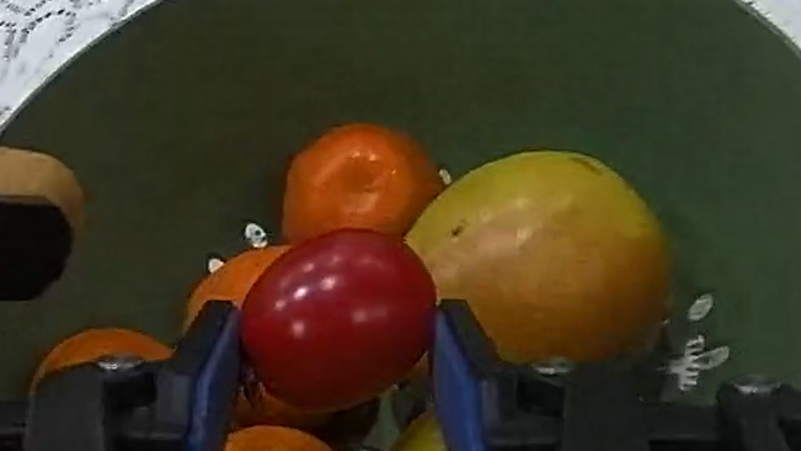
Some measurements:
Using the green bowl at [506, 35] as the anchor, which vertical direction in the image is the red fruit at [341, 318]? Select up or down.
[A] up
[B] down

B

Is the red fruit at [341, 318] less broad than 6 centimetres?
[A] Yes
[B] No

A

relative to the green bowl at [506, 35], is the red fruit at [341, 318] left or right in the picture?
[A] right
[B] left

B

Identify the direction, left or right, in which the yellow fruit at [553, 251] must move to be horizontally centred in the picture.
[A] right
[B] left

B

